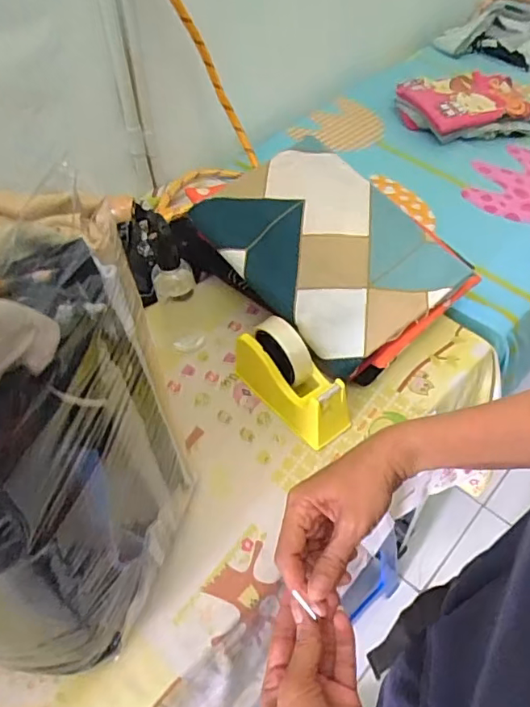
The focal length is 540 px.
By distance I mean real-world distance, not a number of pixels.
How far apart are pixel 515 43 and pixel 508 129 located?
355mm

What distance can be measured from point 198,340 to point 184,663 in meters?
0.41

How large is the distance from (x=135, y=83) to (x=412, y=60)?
0.77 meters

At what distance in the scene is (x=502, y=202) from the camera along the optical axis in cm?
95.4

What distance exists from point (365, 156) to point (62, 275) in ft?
2.78

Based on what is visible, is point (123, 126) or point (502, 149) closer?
point (123, 126)

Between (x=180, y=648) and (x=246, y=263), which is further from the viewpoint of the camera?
(x=246, y=263)

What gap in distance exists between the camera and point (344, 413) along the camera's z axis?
608 mm

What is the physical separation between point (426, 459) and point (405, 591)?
3.360ft

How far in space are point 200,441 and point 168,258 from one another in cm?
21.8

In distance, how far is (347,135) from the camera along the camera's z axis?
3.526 ft

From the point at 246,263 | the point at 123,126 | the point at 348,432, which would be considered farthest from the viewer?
the point at 123,126

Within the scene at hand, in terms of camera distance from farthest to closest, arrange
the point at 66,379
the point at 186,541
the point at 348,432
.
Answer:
the point at 348,432 > the point at 186,541 > the point at 66,379

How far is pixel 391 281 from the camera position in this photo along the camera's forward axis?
683mm

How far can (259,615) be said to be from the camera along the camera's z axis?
0.55 m

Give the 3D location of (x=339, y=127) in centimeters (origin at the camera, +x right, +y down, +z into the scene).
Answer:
(14.7, -43.8, 107.0)

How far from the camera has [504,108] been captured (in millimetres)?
1080

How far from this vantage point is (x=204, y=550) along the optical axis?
56.6 cm

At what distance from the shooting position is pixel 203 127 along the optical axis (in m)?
0.95

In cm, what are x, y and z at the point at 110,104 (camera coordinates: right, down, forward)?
(-24.1, -39.0, 88.7)

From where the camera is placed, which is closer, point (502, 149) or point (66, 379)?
point (66, 379)

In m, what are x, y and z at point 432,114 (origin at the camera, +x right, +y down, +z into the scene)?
(0.330, -0.468, 1.066)

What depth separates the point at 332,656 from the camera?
0.38 metres
